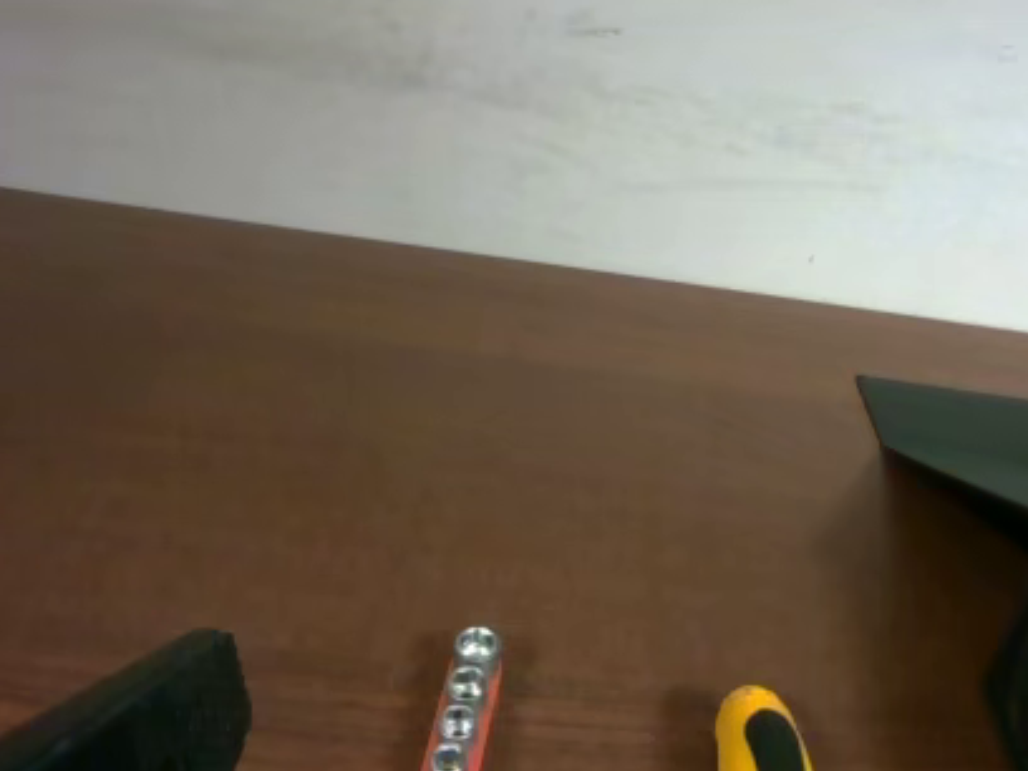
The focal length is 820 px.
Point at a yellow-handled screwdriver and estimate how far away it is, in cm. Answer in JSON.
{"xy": [767, 769], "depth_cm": 24.3}
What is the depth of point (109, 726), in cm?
7.1
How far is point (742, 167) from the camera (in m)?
0.592
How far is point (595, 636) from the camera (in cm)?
31.7
